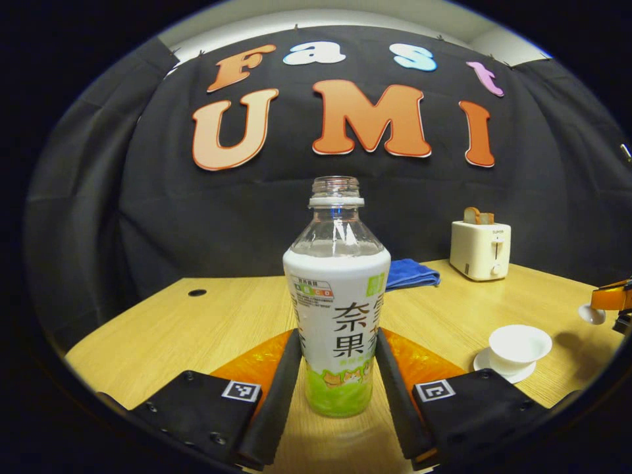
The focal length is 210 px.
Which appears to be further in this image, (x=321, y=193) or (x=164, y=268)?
(x=164, y=268)

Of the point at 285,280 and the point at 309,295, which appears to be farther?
the point at 285,280

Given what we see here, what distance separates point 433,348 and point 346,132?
62.7cm

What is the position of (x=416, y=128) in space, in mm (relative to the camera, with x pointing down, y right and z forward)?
(-401, 310, 533)

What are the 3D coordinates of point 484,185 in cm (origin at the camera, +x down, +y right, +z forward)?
(-22.7, 62.8, 58.2)

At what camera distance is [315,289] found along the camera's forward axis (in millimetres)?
94

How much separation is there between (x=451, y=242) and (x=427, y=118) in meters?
0.494

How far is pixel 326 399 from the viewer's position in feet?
0.362

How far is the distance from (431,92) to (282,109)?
0.526 m

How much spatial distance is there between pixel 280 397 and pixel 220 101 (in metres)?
0.787

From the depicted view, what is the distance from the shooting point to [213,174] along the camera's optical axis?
0.551 metres

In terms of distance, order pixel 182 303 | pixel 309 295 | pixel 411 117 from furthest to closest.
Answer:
pixel 411 117, pixel 182 303, pixel 309 295

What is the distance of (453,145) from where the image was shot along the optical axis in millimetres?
545

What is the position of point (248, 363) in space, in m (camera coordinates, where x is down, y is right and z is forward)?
(0.077, -0.039, 0.091)

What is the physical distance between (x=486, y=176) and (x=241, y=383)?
0.905 meters

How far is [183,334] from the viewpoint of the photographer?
29.7cm

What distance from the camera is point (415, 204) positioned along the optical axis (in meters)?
0.606

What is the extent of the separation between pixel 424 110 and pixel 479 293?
0.657 m

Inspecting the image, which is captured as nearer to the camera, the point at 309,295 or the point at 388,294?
the point at 309,295

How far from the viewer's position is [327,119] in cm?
53.2

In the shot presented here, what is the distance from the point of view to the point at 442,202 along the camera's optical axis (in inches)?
23.76

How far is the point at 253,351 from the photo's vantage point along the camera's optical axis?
0.338ft

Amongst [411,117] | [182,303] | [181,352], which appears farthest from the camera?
[411,117]
